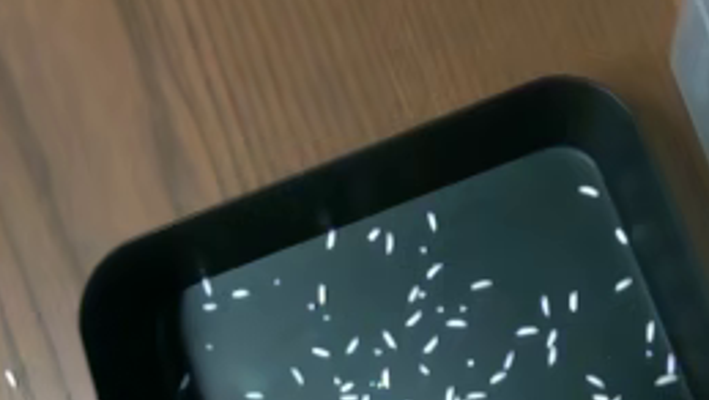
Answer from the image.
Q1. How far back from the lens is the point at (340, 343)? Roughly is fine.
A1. 31 cm.

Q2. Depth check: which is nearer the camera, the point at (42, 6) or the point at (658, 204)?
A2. The point at (658, 204).

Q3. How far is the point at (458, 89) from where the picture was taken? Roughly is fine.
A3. 32 cm.

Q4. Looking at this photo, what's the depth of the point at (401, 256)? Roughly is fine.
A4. 31 cm.

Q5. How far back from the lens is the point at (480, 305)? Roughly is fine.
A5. 30 cm.

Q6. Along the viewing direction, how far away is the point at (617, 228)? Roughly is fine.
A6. 30 cm.

